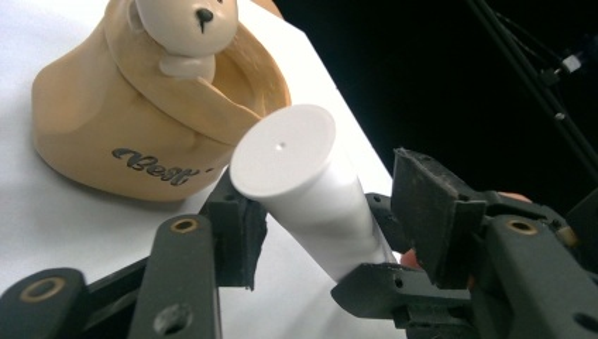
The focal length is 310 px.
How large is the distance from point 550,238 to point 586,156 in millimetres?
1059

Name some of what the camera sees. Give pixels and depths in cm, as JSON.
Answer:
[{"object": "cup", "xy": [106, 134], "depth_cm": 10.8}]

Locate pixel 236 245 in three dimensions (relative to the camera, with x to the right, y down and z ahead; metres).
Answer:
(-0.015, 0.019, 0.077)

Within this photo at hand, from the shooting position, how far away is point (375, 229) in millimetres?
99

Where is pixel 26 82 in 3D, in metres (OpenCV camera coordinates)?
(-0.120, -0.038, 0.134)

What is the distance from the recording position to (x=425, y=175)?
3.34 inches

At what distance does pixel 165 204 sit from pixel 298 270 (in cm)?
10.1

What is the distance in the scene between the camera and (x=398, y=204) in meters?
0.10

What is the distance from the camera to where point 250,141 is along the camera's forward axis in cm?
8.5

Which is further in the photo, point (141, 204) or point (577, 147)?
point (577, 147)

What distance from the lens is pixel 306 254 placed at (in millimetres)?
227

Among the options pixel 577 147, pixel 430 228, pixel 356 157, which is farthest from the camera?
pixel 577 147

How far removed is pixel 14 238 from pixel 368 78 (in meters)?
1.14

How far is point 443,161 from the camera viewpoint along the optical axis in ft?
3.37

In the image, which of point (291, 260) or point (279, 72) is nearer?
point (279, 72)

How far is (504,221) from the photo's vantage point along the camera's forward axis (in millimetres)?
67

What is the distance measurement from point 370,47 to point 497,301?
1.17 metres

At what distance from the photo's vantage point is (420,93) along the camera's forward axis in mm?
1043
